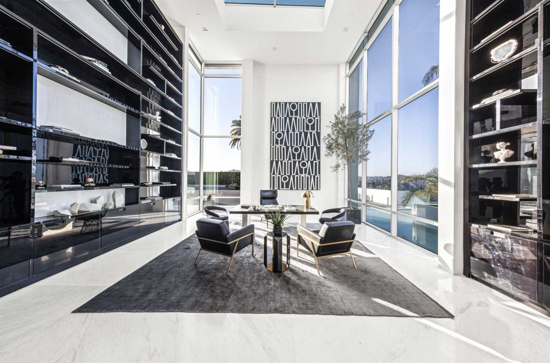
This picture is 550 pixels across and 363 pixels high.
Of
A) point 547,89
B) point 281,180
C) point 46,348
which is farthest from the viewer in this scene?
point 281,180

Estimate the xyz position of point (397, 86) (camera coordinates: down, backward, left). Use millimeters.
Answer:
(-2084, -5102, -2699)

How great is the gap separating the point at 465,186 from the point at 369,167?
3.39 metres

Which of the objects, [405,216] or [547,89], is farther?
[405,216]

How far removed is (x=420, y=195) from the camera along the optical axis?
4320 millimetres

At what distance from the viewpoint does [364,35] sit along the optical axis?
262 inches

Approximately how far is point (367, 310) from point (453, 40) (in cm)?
369

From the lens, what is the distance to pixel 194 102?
802cm

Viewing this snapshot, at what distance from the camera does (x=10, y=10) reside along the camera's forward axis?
268 centimetres

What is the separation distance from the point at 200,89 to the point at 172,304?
7821 mm

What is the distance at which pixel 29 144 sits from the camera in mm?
2752

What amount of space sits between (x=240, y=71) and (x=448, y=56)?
6.84 m

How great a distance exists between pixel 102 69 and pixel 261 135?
5.23 m

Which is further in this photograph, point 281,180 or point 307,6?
point 281,180

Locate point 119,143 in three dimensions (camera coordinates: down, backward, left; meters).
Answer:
(-0.76, -4.61, 3.09)

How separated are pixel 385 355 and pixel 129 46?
642 centimetres

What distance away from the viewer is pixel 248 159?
26.5ft

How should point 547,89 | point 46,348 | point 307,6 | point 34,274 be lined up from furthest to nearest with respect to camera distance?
1. point 307,6
2. point 34,274
3. point 547,89
4. point 46,348

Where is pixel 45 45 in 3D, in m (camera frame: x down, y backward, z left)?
(-1.84, -3.12, 3.09)

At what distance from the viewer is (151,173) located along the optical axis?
18.8 feet

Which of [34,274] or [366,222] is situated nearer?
[34,274]

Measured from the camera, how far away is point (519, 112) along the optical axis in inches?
107

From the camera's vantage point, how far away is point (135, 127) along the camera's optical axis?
4.82 m
